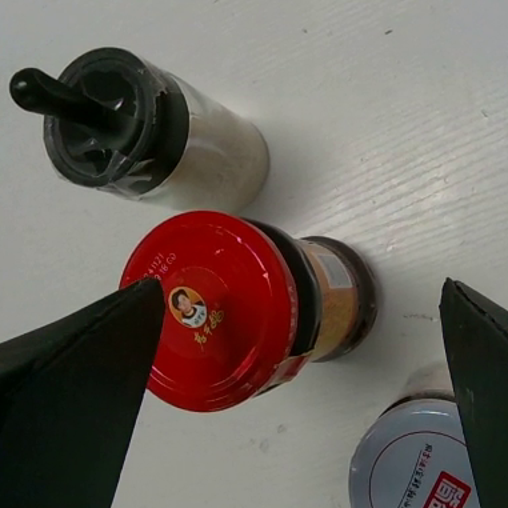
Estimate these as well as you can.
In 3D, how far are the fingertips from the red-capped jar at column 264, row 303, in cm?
1.7 cm
